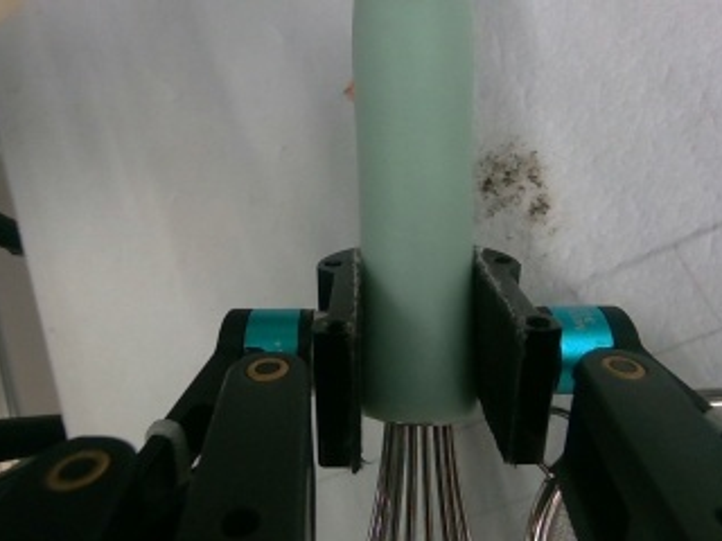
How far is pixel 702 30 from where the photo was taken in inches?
4.34

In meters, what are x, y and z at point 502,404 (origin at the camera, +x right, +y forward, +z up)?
(0.022, 0.076, -0.021)

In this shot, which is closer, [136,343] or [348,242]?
[348,242]

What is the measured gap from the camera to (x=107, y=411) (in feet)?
0.548

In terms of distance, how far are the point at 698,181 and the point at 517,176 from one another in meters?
0.039

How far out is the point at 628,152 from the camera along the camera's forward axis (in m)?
0.114

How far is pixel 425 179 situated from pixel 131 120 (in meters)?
0.136

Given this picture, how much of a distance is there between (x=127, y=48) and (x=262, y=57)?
0.062 meters

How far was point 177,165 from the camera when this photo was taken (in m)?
0.166

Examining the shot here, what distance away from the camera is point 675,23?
0.112 metres

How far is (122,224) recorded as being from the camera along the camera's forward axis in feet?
0.567

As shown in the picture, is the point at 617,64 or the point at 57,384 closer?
the point at 617,64

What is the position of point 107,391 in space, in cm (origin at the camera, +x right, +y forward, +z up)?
(-8.7, 16.8, -4.1)

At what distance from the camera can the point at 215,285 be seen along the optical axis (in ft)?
0.507

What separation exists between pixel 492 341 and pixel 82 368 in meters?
0.154

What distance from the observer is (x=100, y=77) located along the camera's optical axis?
185 mm

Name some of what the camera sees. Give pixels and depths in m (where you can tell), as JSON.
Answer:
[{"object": "steel wires", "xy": [411, 492]}, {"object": "handle", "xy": [416, 170], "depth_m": 0.085}]

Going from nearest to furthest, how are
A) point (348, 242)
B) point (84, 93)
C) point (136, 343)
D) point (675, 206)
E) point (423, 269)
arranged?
1. point (423, 269)
2. point (675, 206)
3. point (348, 242)
4. point (136, 343)
5. point (84, 93)
